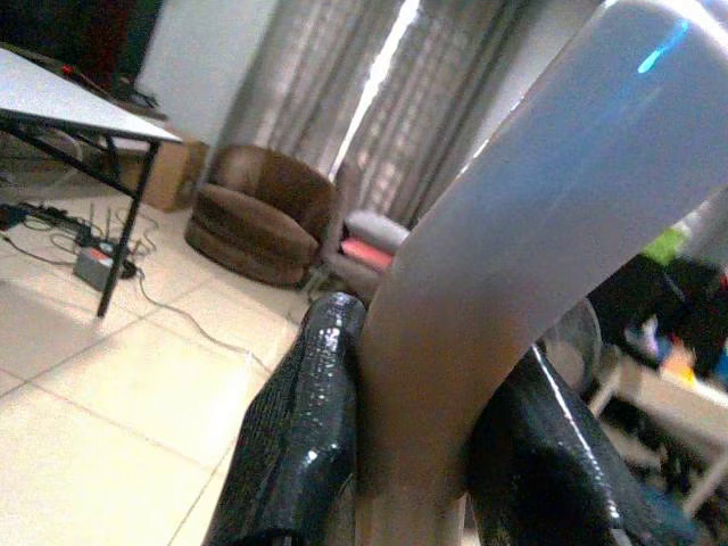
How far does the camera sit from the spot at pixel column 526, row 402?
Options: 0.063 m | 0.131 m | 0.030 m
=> 0.063 m
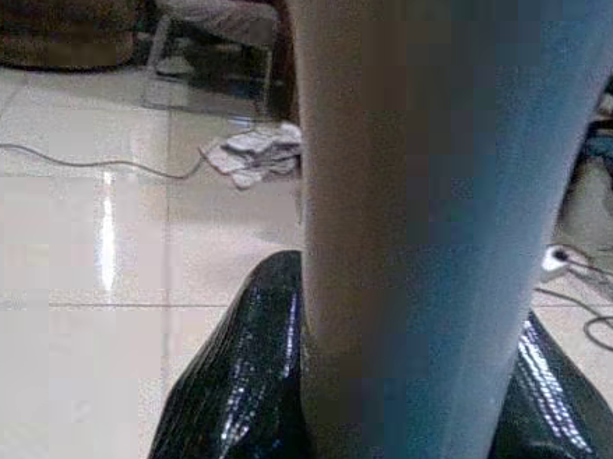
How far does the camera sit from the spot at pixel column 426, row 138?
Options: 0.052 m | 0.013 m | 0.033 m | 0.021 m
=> 0.052 m
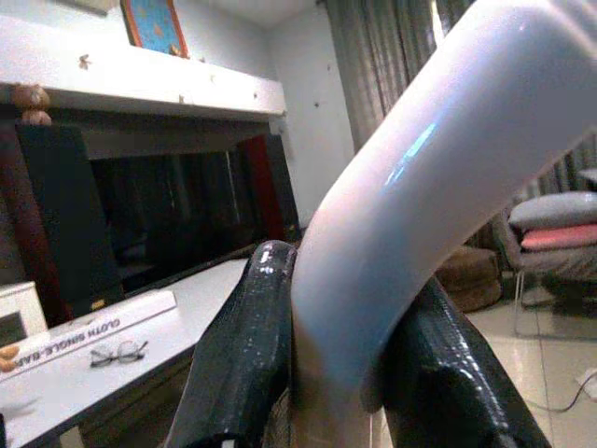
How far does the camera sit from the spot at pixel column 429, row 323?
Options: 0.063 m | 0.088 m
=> 0.063 m
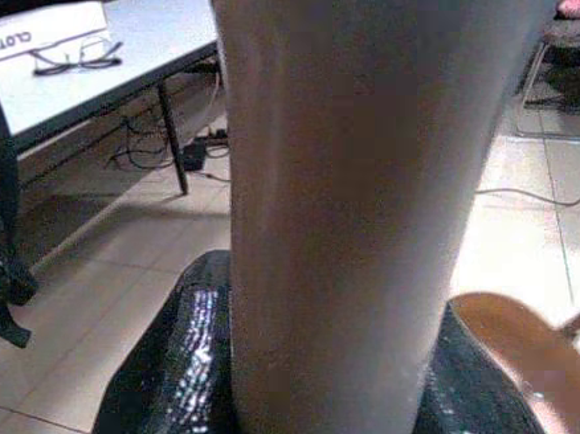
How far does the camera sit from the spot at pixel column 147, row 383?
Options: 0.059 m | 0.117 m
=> 0.059 m
